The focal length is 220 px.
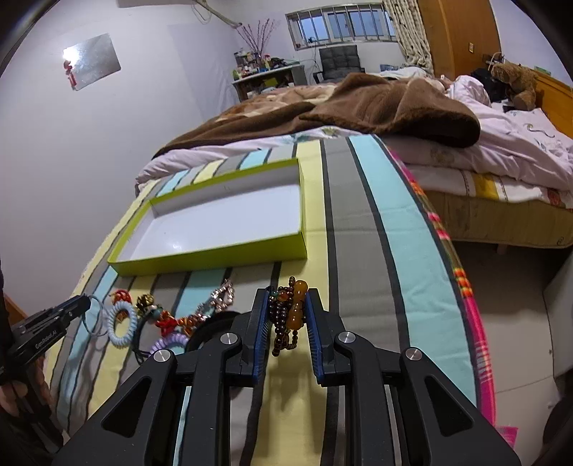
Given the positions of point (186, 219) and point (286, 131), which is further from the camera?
point (286, 131)

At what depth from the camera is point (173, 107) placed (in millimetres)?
1387

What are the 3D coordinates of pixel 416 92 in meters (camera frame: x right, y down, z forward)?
(0.324, -0.364, 0.377)

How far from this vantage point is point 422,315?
0.432ft

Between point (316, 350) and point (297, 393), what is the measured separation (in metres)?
0.081

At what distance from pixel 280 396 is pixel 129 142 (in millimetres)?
1637

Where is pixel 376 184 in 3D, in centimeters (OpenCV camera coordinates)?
(11.5, -7.1, 25.2)

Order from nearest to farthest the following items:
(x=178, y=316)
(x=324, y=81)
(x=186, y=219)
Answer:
(x=178, y=316) → (x=186, y=219) → (x=324, y=81)

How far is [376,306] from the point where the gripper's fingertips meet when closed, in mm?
73

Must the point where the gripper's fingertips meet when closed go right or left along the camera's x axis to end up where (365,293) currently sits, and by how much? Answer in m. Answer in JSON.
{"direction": "right", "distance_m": 0.062}

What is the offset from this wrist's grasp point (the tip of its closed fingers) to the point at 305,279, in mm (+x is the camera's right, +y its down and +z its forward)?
(17, -3, 59)

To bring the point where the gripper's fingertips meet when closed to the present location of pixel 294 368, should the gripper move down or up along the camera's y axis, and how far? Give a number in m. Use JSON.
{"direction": "down", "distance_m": 0.053}

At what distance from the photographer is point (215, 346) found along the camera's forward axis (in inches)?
2.72

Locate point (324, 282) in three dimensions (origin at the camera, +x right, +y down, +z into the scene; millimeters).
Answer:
(33, 35, 181)

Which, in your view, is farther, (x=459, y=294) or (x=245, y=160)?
(x=245, y=160)

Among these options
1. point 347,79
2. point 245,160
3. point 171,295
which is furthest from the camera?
point 347,79

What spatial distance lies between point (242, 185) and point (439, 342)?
0.307 meters

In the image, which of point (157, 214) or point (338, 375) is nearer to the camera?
point (338, 375)

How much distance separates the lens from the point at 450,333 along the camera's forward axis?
0.370 feet

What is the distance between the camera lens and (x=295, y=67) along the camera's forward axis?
1.838 metres

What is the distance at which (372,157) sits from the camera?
301 mm

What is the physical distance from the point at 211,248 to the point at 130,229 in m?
0.209

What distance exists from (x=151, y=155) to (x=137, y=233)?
54.18 inches

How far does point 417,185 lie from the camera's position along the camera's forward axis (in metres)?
0.233

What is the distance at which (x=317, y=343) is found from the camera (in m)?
0.073

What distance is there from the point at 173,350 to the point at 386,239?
8.75 inches

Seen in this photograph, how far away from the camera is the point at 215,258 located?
0.209m
